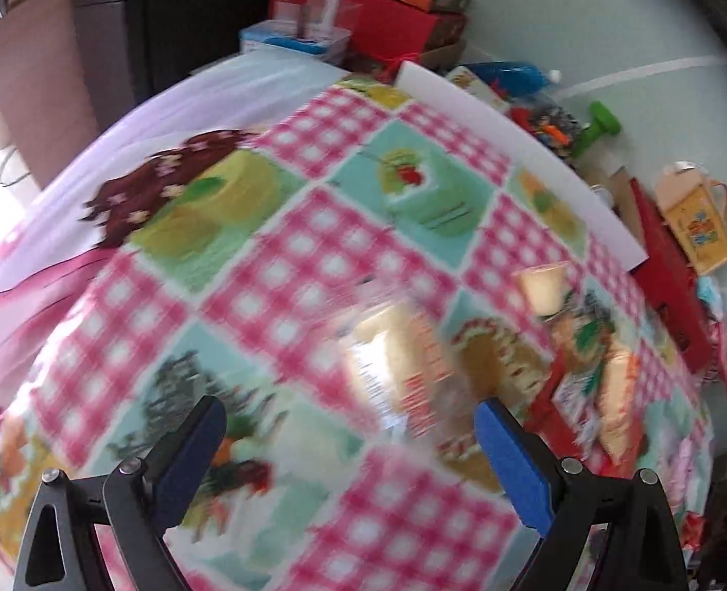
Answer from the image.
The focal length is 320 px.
Q: I'm wondering how far the surface at x=563, y=152 is from the surface at x=498, y=511. In mm, please. Use a full sentence.
A: The distance of the surface at x=498, y=511 from the surface at x=563, y=152 is about 518 millimeters.
Q: distance from camera to the surface at x=582, y=360 (mm)? Use a full sentence.
A: In camera coordinates, the surface at x=582, y=360 has a depth of 200 millimeters.
Q: Is the surface at x=498, y=511 or the surface at x=524, y=70 the nearer one? Use a full sentence.
A: Between the surface at x=498, y=511 and the surface at x=524, y=70, the one that comes first in depth is the surface at x=498, y=511.
Q: Measure the surface at x=582, y=360 to the surface at x=470, y=376, straight line. In mm, please. Use a full sentence.
A: Measured in 3D, the distance from the surface at x=582, y=360 to the surface at x=470, y=376 is 103 millimeters.
Q: Of the surface at x=574, y=471 and the surface at x=470, y=376, which lies nearer to the camera? Use a full sentence.
A: Out of the surface at x=574, y=471 and the surface at x=470, y=376, closest to the camera is the surface at x=574, y=471.
Q: Depth-wise, the surface at x=143, y=369 or the surface at x=563, y=152: which comes first? Use a full sentence.
A: Measured from the camera, the closer of the surface at x=143, y=369 and the surface at x=563, y=152 is the surface at x=143, y=369.
Q: how far is it the surface at x=143, y=369 to the surface at x=574, y=471
In mm, please. Use a full sentence.
A: The surface at x=574, y=471 lies at a distance from the surface at x=143, y=369 of about 191 millimeters.
